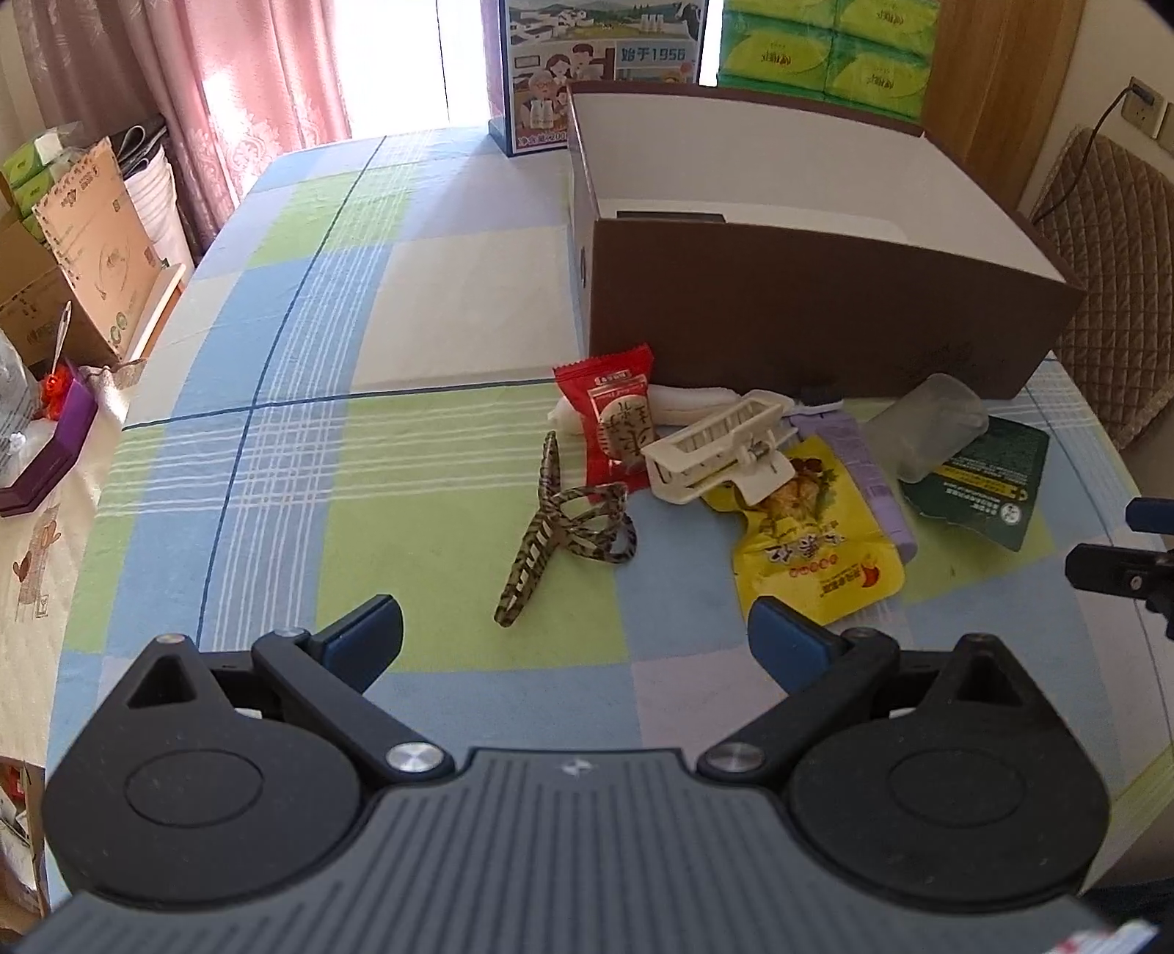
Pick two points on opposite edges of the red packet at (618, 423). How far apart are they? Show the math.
True size: about 7.1 cm
Edges: (601, 356), (635, 489)
Apparent size = sqrt((635 - 601)^2 + (489 - 356)^2) = 137 px
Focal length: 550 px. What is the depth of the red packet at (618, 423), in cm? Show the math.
Depth = focal length * true size / apparent size = 550 * 7.1 / 137 = 28.5 cm
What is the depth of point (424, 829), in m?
0.047
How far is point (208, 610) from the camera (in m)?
0.234
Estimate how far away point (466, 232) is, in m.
0.420
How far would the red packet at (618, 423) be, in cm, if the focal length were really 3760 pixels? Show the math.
Depth = focal length * true size / apparent size = 3760 * 7.1 / 137 = 194.9 cm
